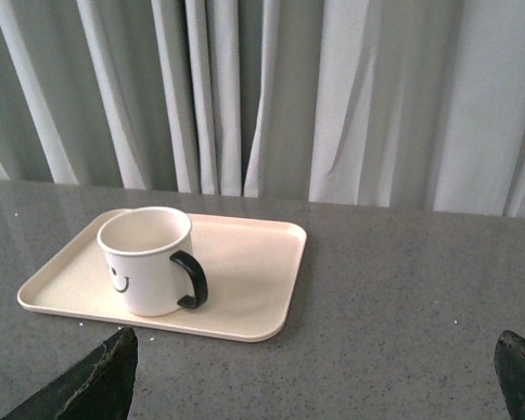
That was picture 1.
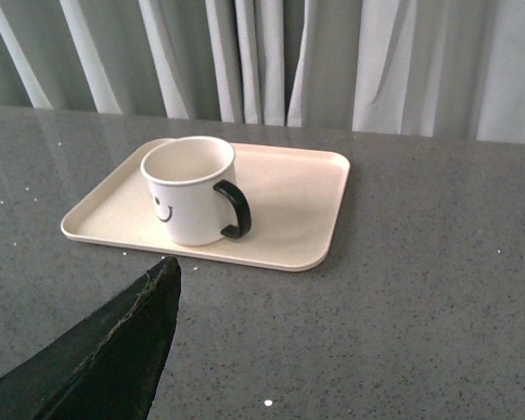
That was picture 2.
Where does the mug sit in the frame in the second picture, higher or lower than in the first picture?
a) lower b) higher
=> b)
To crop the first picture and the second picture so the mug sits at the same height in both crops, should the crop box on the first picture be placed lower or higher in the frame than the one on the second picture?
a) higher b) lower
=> b)
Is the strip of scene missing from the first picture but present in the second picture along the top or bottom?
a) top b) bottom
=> b)
